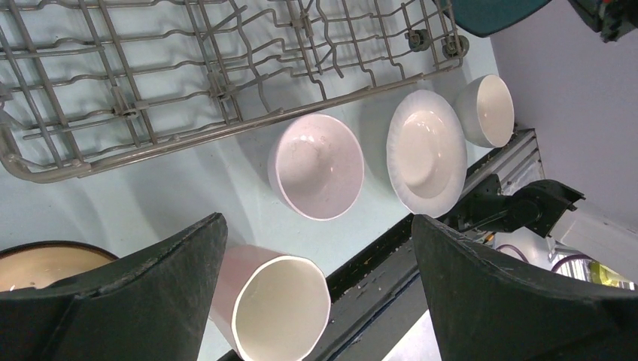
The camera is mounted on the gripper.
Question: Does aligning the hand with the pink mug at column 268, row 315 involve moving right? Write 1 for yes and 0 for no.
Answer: 0

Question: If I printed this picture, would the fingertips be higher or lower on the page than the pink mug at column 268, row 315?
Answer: higher

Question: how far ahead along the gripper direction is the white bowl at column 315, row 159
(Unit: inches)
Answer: 7.1

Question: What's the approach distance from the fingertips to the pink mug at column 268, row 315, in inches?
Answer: 0.3

